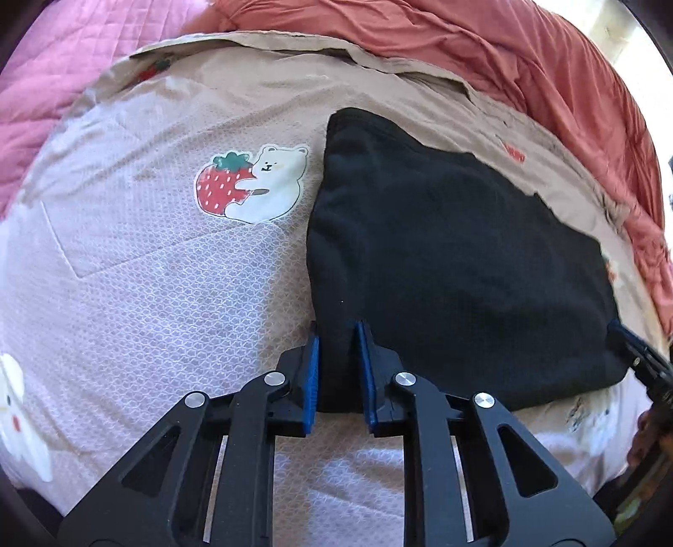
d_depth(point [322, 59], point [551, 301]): 14.9 cm
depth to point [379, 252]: 14.5 cm
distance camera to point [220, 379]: 11.3 cm
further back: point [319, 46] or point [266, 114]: point [319, 46]
